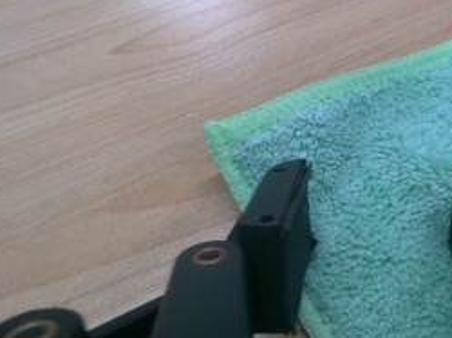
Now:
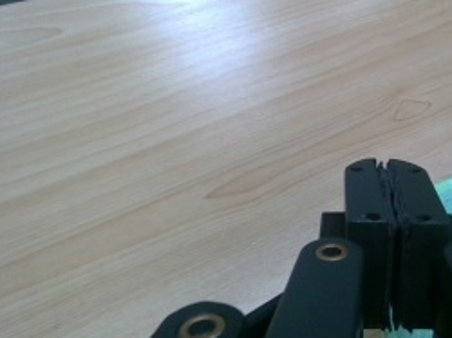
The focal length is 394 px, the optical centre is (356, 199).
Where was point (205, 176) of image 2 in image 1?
[112, 22]
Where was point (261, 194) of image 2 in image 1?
[201, 48]
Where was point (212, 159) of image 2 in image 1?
[125, 1]
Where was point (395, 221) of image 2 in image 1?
on the gripper
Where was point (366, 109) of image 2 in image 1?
out of view
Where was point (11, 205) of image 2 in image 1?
out of view
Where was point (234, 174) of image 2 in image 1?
[159, 21]
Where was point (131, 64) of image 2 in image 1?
out of view
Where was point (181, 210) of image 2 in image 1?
[71, 69]
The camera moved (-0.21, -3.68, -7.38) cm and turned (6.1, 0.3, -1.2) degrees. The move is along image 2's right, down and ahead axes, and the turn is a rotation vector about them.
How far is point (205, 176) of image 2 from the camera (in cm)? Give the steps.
In image 1: (112, 22)
Lens distortion: small
Without the rotation = (112, 22) rotated by (-6.1, -0.3, 1.2) degrees = (122, 65)
Disparity in y = 65 - 176 = -111 px
Pixels from centre = 65 - 199 = -134 px
Depth = (focal length * move down - pixels from centre * move ahead) / disparity = (394 * (-3.68) - (-134) * (-7.38)) / (-111) = (-1449.92 - 988.92) / (-111) = -2438.84 / (-111) = 22.0 cm
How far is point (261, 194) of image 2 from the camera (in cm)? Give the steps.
In image 1: (201, 48)
Lens distortion: small
Without the rotation = (201, 48) rotated by (-6.1, -0.3, 1.2) degrees = (207, 91)
Disparity in y = 91 - 194 = -103 px
Pixels from centre = 91 - 199 = -108 px
Depth = (focal length * move down - pixels from centre * move ahead) / disparity = (394 * (-3.68) - (-108) * (-7.38)) / (-103) = (-1449.92 - 797.04) / (-103) = -2246.96 / (-103) = 21.8 cm
